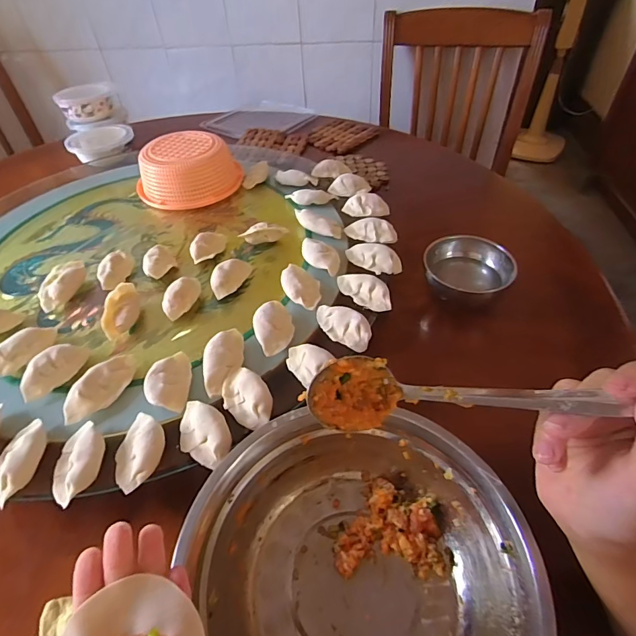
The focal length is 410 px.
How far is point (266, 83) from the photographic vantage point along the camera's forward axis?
121.9cm

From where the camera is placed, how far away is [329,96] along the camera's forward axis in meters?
1.222

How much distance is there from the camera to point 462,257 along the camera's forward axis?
535 millimetres

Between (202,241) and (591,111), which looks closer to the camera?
(202,241)

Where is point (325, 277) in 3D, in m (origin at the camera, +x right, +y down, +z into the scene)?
(0.009, -0.051, 0.517)

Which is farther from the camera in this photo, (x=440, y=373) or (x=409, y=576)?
(x=440, y=373)

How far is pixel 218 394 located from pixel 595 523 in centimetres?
30.6

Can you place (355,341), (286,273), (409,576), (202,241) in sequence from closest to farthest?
(409,576) < (355,341) < (286,273) < (202,241)

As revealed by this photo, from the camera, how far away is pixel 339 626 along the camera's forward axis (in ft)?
1.013

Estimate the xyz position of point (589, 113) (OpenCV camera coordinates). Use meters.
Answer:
(1.472, -1.107, 2.211)

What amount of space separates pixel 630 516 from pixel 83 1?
1.552 meters

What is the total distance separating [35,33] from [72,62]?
15.3 cm

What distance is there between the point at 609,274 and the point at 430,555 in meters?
2.167

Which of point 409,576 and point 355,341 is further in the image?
point 355,341

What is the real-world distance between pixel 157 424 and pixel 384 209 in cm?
42.6

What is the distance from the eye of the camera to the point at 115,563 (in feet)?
0.719

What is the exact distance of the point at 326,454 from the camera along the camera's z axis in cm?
37.8

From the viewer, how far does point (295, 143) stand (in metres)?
0.877

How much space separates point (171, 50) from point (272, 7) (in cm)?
32.0

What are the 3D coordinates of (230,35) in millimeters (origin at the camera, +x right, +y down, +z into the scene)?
(-245, -790, 1139)

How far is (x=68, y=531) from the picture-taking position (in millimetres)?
361

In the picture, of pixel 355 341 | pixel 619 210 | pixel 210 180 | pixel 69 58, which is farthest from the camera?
pixel 619 210

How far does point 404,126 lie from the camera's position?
1.210m
